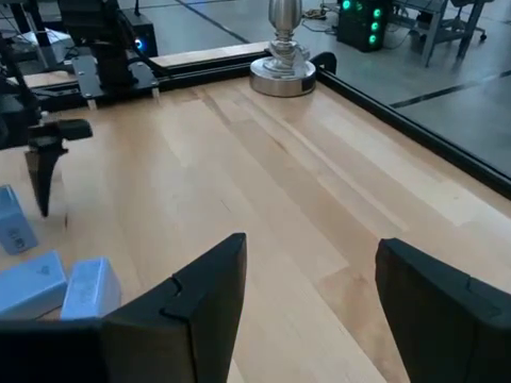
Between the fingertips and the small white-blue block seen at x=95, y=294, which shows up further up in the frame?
In the frame, the fingertips appear further up.
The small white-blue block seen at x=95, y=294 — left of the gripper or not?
yes
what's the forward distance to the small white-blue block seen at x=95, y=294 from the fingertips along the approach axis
Around 11.7 centimetres to go.
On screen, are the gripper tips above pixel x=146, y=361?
Yes.
